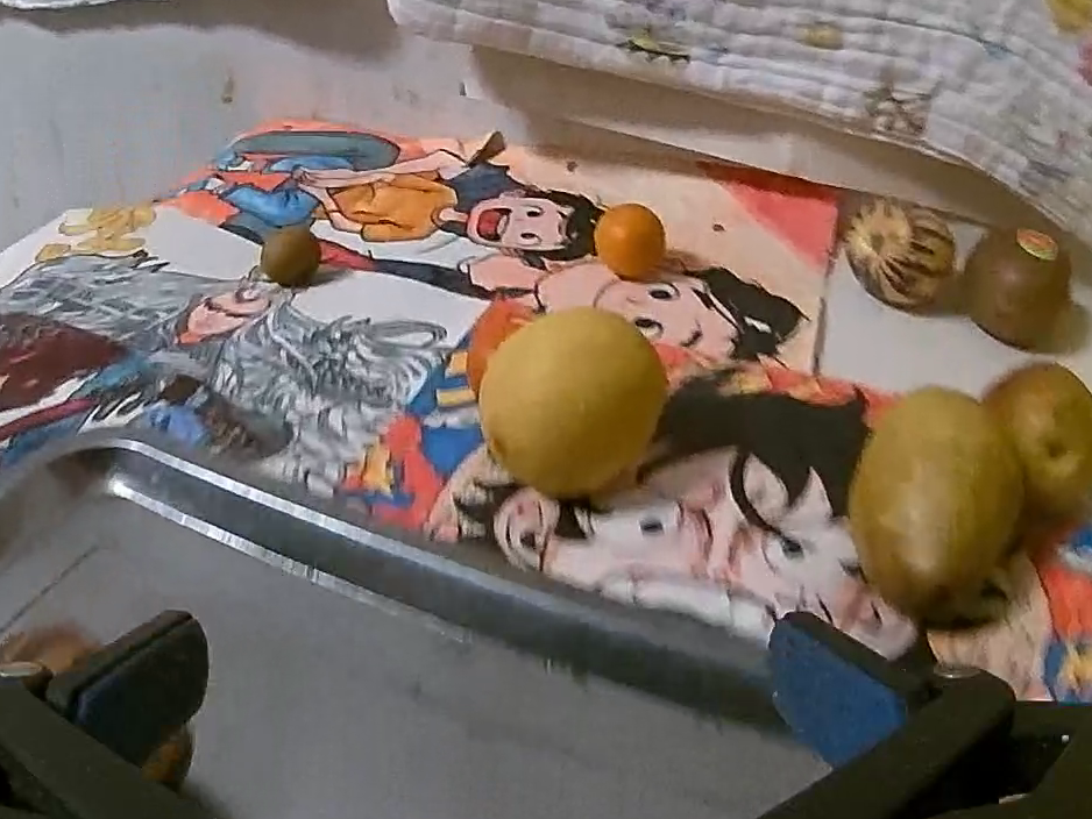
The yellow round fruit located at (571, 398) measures 5.6 centimetres across.
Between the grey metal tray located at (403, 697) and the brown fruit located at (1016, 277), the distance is 31.8 centimetres.
